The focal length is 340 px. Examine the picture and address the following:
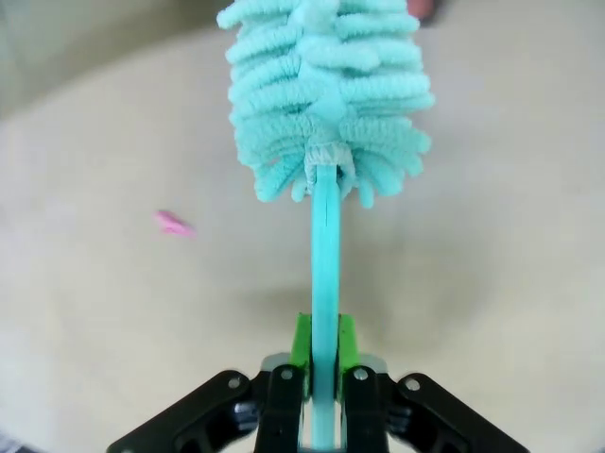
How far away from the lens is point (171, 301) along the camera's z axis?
22.4 centimetres

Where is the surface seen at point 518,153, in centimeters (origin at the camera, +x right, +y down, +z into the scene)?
(11.7, -4.4, 15.1)

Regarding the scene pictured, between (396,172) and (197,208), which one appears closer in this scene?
(396,172)

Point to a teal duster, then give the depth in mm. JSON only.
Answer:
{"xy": [325, 85], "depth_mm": 108}

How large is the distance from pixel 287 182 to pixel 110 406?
11.71 inches

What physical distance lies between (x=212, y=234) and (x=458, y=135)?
150 millimetres

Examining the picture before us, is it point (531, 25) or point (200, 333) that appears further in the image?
point (200, 333)

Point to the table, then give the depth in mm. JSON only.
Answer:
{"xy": [500, 245], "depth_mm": 163}

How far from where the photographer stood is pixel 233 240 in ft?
0.663

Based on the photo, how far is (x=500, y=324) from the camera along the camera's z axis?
0.564 ft

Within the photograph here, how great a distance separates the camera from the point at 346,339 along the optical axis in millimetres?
120

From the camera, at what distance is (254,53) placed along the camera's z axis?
0.112m

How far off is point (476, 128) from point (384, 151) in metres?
0.077

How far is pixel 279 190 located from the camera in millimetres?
131

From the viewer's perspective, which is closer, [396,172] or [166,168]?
[396,172]

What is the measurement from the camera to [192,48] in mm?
181

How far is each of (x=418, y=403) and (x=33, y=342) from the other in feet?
1.283

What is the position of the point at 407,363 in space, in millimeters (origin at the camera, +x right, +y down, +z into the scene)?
(68, 77, 191)

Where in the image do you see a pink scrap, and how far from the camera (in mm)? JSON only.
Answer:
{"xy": [172, 223], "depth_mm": 210}

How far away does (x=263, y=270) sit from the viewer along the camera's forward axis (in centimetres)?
20.1
